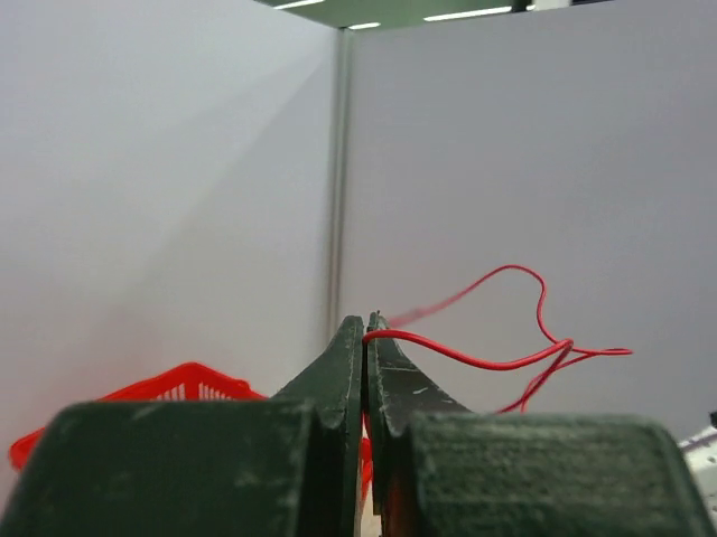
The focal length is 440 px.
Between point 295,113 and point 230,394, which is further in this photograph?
point 295,113

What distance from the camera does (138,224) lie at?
76.6 cm

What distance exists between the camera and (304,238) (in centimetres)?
111.1

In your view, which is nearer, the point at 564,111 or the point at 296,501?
the point at 296,501

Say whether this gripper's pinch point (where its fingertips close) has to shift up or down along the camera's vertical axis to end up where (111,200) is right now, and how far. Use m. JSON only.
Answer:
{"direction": "up", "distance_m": 0.133}

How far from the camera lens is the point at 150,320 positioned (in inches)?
32.35

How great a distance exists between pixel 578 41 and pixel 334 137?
0.581 m

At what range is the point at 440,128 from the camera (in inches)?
37.41

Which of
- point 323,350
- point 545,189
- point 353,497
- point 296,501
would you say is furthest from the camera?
point 323,350

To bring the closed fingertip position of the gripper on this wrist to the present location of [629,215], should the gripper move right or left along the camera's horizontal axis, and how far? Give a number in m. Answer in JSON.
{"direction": "right", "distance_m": 0.472}

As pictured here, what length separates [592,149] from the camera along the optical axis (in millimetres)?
788

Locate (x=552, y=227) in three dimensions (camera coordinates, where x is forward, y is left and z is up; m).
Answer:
(0.854, -0.370, 0.082)

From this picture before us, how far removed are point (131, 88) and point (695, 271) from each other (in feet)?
3.250

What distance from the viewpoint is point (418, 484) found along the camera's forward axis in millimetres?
33

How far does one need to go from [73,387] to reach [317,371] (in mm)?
820

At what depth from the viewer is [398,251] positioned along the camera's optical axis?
1.079m

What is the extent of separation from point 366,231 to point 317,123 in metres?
0.289

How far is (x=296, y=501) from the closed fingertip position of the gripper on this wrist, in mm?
114

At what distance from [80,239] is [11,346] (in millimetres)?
184

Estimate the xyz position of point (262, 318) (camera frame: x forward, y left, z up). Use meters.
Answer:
(1.055, 0.245, -0.118)

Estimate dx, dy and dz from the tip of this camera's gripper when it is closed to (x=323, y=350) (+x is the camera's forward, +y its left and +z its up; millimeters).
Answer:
(1129, 120, -219)

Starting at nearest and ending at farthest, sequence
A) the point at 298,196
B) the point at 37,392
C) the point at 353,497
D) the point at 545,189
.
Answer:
the point at 353,497
the point at 37,392
the point at 545,189
the point at 298,196

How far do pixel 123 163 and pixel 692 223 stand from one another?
956 millimetres

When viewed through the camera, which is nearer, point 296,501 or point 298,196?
point 296,501

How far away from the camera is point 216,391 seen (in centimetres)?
83.5

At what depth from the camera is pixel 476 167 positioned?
921 millimetres

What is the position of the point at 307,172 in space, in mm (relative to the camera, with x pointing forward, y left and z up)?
(1068, 138, 235)
